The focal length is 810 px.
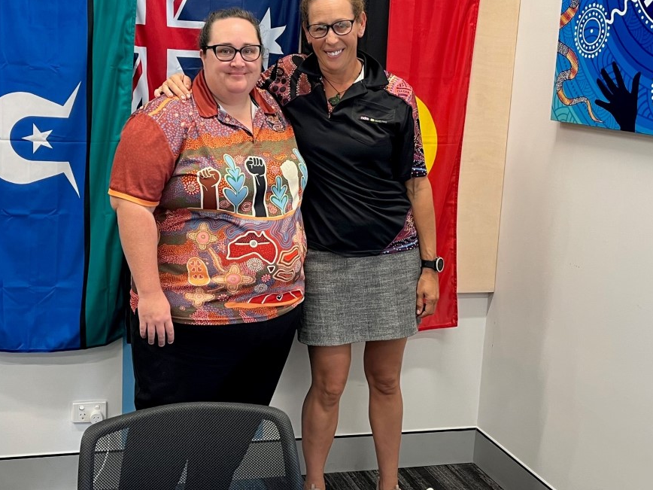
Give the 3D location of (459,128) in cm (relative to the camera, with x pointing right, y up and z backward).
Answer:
(47, 42, -292)

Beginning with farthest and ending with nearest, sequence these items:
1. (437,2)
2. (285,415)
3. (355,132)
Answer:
(437,2)
(355,132)
(285,415)

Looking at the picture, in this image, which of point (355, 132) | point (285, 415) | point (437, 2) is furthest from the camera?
point (437, 2)

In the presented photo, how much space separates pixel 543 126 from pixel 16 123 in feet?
5.69

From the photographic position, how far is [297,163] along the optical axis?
7.32ft

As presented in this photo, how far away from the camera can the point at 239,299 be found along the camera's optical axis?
7.05 feet

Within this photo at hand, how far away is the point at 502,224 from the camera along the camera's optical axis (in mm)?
3081

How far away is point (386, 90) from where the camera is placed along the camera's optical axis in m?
2.42

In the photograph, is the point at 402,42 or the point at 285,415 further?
the point at 402,42

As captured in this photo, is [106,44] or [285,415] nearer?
[285,415]

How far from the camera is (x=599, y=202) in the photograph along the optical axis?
8.38 ft

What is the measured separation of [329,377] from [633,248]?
1.00 metres

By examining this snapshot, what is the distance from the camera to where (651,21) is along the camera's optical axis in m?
2.24

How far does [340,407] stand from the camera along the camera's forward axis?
3.10 metres

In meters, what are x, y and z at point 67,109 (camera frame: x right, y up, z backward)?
(-0.81, 0.42, -2.49)

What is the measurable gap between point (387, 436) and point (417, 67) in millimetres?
1266

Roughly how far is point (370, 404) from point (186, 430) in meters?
1.32

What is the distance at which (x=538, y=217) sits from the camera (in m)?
2.86

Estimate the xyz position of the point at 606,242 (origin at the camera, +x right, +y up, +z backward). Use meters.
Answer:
(0.86, 0.01, -2.53)

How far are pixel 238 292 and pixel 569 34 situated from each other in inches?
52.9

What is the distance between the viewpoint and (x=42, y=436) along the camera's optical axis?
2771 millimetres

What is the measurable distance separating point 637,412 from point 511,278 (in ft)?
2.42
